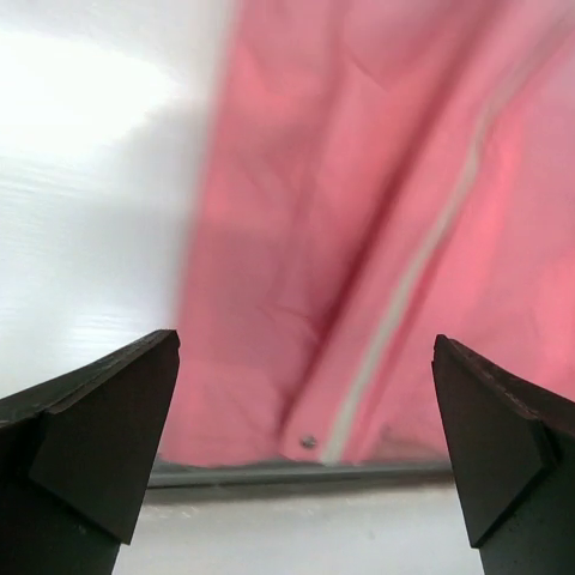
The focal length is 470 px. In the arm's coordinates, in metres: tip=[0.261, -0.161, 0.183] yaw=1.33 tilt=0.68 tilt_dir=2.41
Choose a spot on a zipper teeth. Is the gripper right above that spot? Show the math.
Zipper teeth: pixel (568, 23)
Where the gripper would land: (224, 250)
Gap right in the image: about 0.229 m
Gap up in the image: about 0.140 m
Image right, in the arm's axes = (cos(yaw), sin(yaw)) = (cos(1.33), sin(1.33)) = (0.238, 0.971)
Image up, in the arm's axes = (-sin(yaw), cos(yaw)) = (-0.971, 0.238)
Move = gap right * image right + gap up * image up = 0.229 * (0.238, 0.971) + 0.140 * (-0.971, 0.238) = (-0.081, 0.256) m
Target = tip + move = (0.261, -0.161) + (-0.081, 0.256) = (0.180, 0.095) m
Length of the move = sqrt((-0.081)^2 + 0.256^2) = 0.269 m
Lined up (within 0.02 m)? 0.269 >= 0.02, so no
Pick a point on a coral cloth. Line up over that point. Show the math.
Coral cloth: pixel (478, 173)
Where the gripper would land: (224, 250)
Gap right in the image: about 0.170 m
Gap up in the image: about 0.044 m
Image right, in the arm's axes = (cos(yaw), sin(yaw)) = (cos(1.33), sin(1.33)) = (0.238, 0.971)
Image up, in the arm's axes = (-sin(yaw), cos(yaw)) = (-0.971, 0.238)
Move = gap right * image right + gap up * image up = 0.170 * (0.238, 0.971) + 0.044 * (-0.971, 0.238) = (-0.002, 0.176) m
Target = tip + move = (0.261, -0.161) + (-0.002, 0.176) = (0.259, 0.015) m
Length of the move = sqrt((-0.002)^2 + 0.176^2) = 0.176 m
Already lined up (within 0.02 m)? 0.176 >= 0.02, so no
